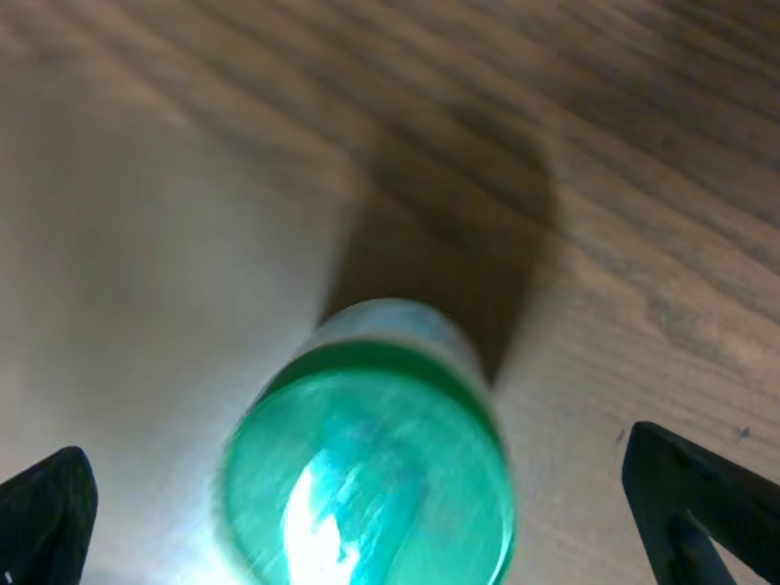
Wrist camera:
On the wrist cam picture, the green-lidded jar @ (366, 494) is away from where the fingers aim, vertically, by 1.5 centimetres down.
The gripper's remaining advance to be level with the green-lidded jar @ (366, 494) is 1.2 centimetres.
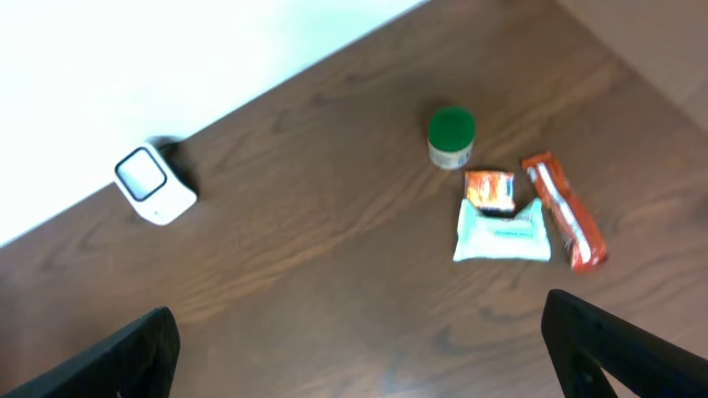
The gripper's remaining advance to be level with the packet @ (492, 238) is 35.8 centimetres.
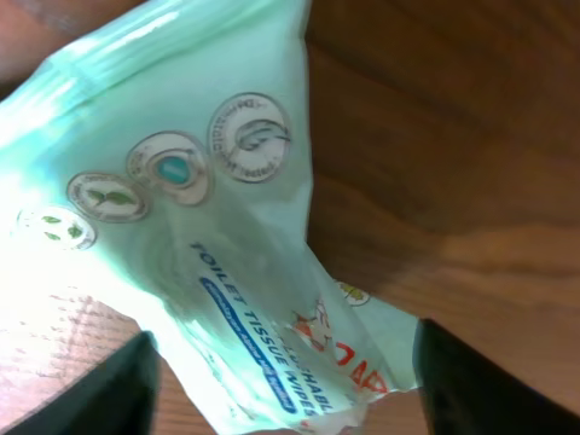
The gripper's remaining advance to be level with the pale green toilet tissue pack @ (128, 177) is 1.4 centimetres.
